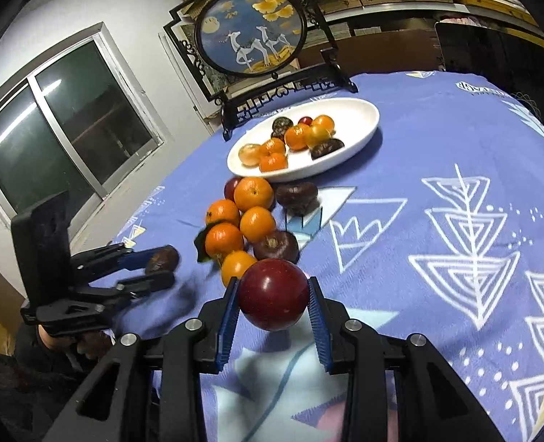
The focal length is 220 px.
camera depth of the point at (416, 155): 23.0 cm
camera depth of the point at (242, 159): 34.8 cm
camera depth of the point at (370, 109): 29.5 cm
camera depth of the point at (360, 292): 15.1 cm
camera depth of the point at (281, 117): 41.2 cm
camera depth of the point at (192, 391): 4.7 cm
